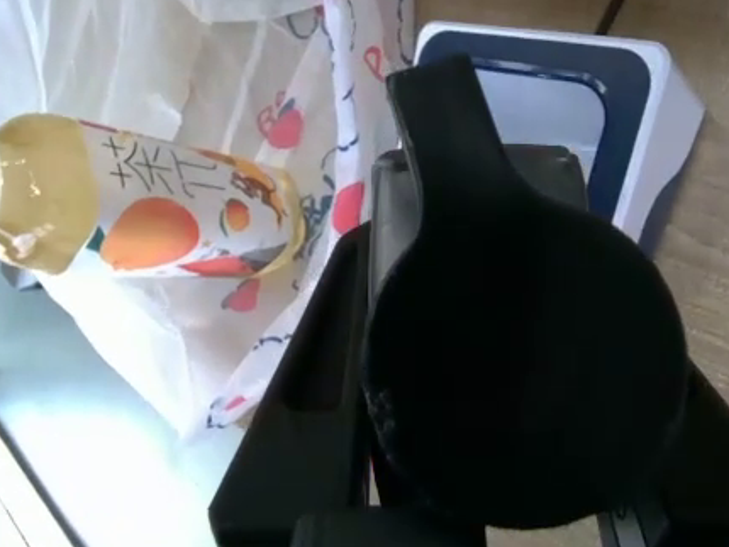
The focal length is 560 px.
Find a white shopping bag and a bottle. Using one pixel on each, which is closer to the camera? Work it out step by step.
White shopping bag: pixel (221, 60), depth ≈ 36.7 cm
Bottle: pixel (82, 195), depth ≈ 22.6 cm
Comparison: 22.6 < 36.7
Answer: bottle
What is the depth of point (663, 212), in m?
0.21
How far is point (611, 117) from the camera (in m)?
0.17
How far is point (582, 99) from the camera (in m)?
0.17
